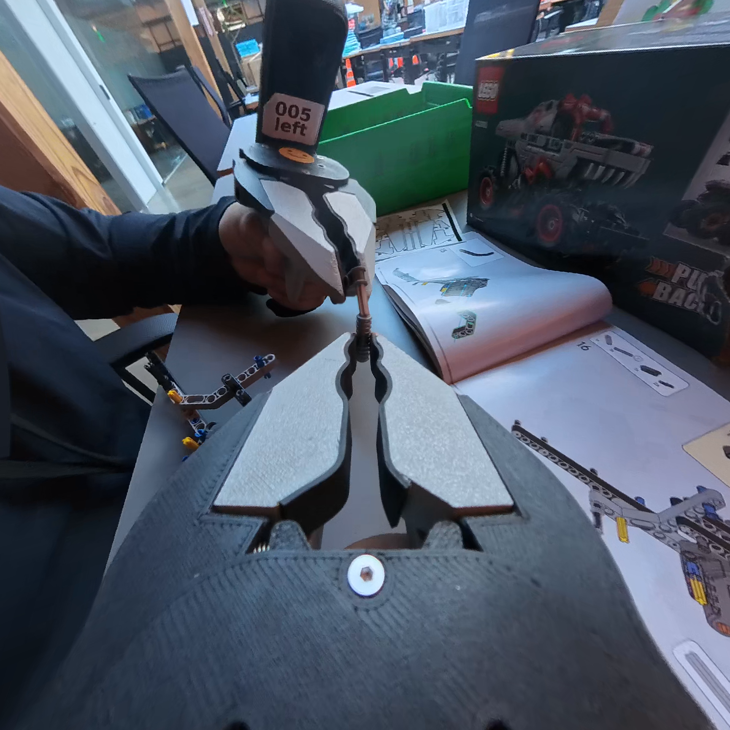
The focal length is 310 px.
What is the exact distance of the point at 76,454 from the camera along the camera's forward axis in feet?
0.728

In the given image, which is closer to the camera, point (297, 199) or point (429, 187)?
point (297, 199)

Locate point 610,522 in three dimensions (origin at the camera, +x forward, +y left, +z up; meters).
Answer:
(0.142, -0.114, -0.073)

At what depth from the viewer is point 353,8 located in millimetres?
4224

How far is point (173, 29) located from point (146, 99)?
17.476 feet

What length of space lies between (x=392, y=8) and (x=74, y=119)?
13.359 feet

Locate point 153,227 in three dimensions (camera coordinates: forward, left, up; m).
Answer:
(0.308, 0.212, 0.139)

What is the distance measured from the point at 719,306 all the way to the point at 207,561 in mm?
253

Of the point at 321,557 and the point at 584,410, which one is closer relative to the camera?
the point at 321,557

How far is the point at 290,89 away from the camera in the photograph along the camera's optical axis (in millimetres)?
198

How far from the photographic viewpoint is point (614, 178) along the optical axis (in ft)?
0.649

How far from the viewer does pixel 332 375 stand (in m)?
0.104

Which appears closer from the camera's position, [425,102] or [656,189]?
[656,189]

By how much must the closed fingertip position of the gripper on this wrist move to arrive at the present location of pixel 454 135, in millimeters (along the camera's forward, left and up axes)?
(217, -108, 263)

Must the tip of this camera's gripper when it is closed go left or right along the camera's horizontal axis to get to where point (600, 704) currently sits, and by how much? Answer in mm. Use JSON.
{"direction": "right", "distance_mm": 30}

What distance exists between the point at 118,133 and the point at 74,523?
5.249m

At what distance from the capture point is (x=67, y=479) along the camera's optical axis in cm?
21.7

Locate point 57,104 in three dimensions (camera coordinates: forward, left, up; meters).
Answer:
(3.104, 3.115, 2.637)

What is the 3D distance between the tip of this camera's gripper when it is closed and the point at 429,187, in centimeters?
35.4

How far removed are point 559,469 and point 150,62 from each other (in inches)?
271.00

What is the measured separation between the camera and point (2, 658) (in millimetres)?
155

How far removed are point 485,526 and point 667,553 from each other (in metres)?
0.135

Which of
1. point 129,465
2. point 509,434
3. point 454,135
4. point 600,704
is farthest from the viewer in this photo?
point 454,135

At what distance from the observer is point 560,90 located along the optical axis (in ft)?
0.680

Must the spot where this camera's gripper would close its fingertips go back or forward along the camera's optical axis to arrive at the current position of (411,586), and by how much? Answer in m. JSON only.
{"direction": "back", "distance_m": 0.104}

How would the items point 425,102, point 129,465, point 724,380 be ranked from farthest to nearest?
point 425,102 → point 129,465 → point 724,380

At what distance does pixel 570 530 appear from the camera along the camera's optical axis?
0.198 ft
